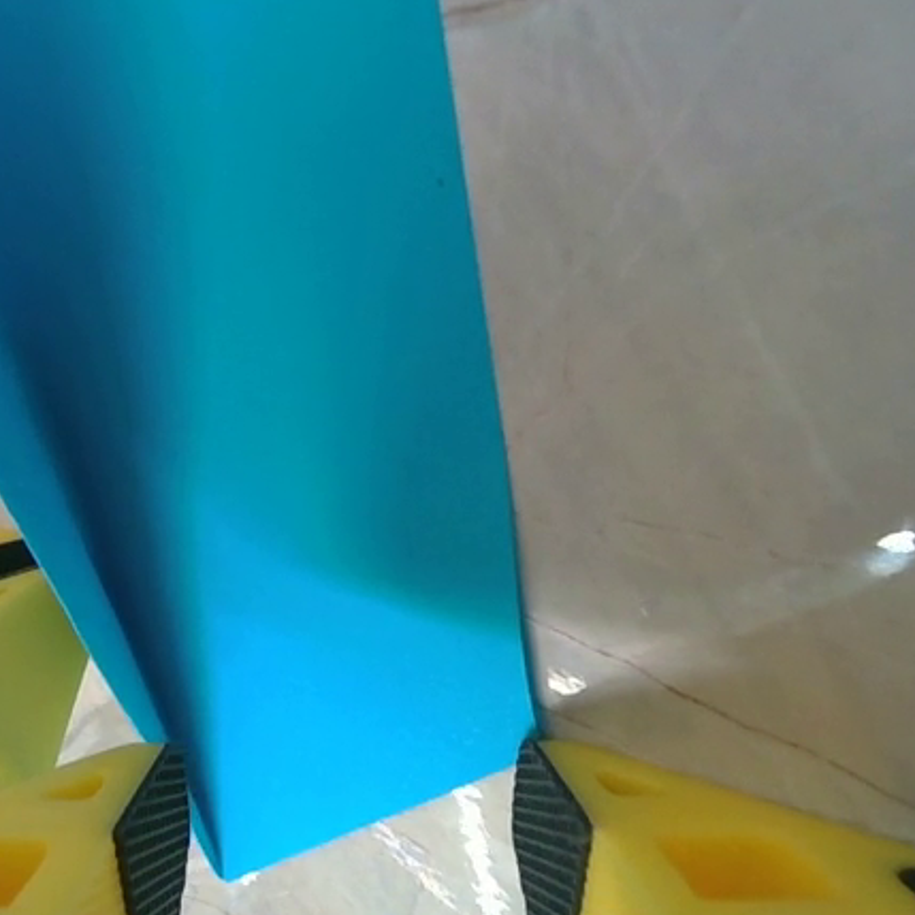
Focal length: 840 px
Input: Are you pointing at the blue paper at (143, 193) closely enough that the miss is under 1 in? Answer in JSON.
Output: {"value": false}
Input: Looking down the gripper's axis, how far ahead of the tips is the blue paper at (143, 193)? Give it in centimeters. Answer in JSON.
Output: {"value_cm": 2.5}
